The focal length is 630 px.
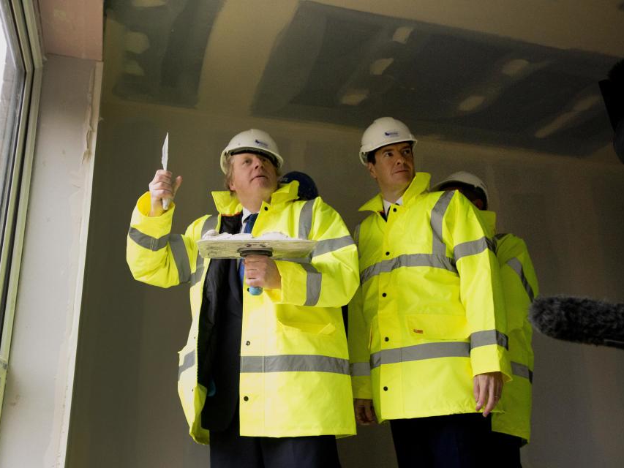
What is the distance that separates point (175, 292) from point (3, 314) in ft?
3.56

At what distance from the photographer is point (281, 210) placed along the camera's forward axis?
230 centimetres

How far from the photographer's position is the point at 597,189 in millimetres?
4288

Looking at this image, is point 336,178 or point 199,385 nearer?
point 199,385

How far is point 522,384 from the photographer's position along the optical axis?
8.17ft

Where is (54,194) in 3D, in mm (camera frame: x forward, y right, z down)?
(2353, -969, -150)

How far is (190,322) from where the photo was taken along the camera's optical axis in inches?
123

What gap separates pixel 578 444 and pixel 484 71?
7.10ft

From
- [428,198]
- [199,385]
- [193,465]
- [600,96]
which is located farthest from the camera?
[600,96]

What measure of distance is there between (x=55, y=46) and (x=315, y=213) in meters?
1.28

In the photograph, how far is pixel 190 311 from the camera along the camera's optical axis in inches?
125

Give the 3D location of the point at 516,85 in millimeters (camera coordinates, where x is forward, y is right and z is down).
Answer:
(3532, 1140, -825)

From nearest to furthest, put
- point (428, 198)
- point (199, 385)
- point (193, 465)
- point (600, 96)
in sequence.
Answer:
point (199, 385)
point (428, 198)
point (193, 465)
point (600, 96)

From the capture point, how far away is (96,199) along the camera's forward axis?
3194mm

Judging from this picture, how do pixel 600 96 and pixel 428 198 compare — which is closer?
pixel 428 198

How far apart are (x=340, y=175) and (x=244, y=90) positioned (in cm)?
74

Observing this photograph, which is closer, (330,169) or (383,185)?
(383,185)

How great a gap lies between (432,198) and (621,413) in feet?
7.44

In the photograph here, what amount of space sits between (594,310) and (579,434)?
11.5 feet

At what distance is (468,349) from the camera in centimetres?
217

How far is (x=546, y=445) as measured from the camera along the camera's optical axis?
3.56 m

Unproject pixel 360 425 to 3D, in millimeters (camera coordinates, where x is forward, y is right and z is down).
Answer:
(3183, 243, 964)

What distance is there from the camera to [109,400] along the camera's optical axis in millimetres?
2924
